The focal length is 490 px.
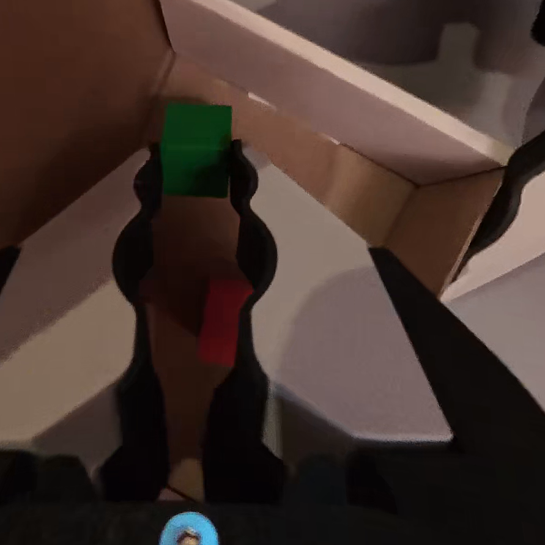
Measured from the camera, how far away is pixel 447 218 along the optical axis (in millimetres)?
149

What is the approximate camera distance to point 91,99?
0.13 meters

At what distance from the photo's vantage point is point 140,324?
3.11 inches

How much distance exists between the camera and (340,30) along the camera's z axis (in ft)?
0.57

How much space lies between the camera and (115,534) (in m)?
0.05

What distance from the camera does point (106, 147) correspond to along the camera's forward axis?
0.15 m

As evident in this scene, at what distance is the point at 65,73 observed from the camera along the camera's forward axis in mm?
111

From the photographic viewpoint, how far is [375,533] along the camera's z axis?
0.06 m
